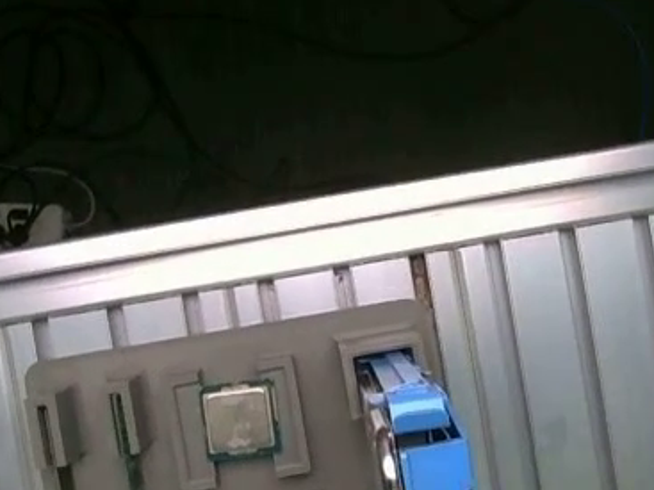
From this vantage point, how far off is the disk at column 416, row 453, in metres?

I'd say 0.207 m.

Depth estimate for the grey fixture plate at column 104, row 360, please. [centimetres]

Roughly 35.8 cm.

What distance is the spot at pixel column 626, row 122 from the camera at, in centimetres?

It's roughly 121.5 cm from the lens.

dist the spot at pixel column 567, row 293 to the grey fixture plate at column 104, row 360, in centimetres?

Looks like 24.2 cm.

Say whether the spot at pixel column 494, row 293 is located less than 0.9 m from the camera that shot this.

yes

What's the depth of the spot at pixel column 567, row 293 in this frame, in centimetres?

36.8 cm or so.

